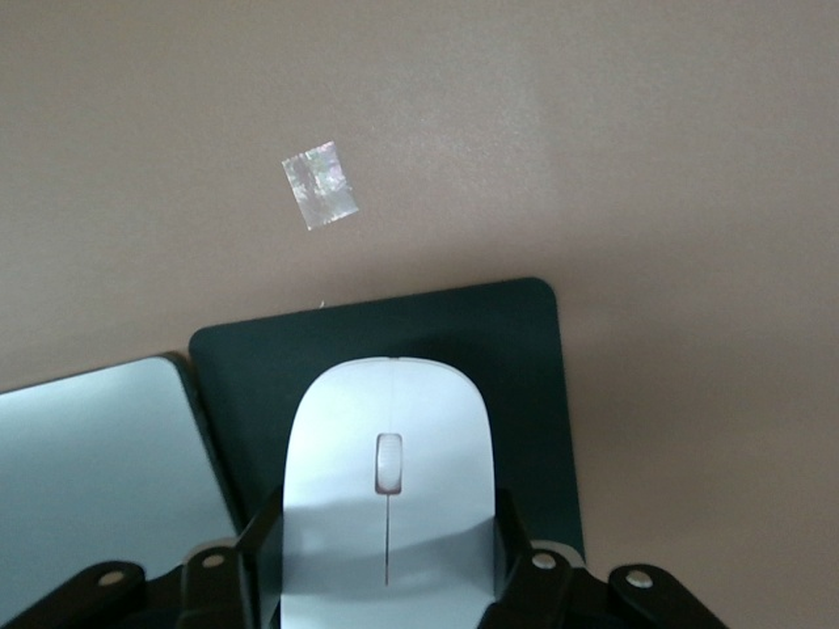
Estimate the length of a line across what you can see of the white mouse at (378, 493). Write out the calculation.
True span ≈ 5.7 cm
Edge pixels: (285, 493), (493, 493)
Span in the image = 493 − 285 = 208 px
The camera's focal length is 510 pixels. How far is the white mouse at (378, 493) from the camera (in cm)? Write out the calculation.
Depth = focal length × true span ÷ span in the image = 510 × 5.7 ÷ 208 = 14.0 cm
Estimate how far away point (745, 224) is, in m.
0.197
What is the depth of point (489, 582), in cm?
13.6
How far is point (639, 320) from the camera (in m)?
0.208
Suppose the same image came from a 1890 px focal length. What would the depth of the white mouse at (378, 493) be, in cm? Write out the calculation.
Depth = focal length × true span ÷ span in the image = 1890 × 5.7 ÷ 208 = 51.8 cm
